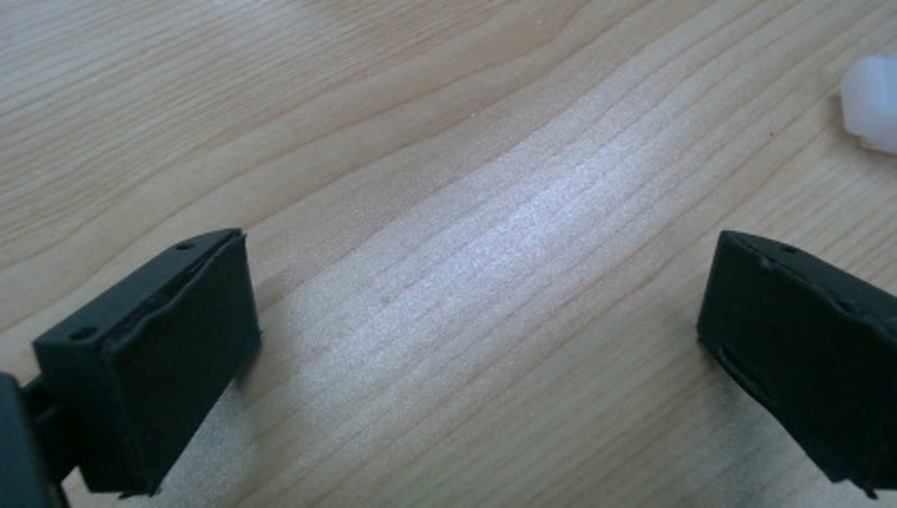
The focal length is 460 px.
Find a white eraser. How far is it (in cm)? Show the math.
Position in the image: (870, 79)
Opposite edges: (869, 58), (869, 147)
Size in the image = 147 − 58 = 89 px
Physical size ≈ 2.2 cm
Depth = focal length × physical size ÷ size in the image = 460 × 2.2 ÷ 89 = 11.4 cm
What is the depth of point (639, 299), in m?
0.101
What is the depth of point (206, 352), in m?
0.070
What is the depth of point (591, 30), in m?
0.131
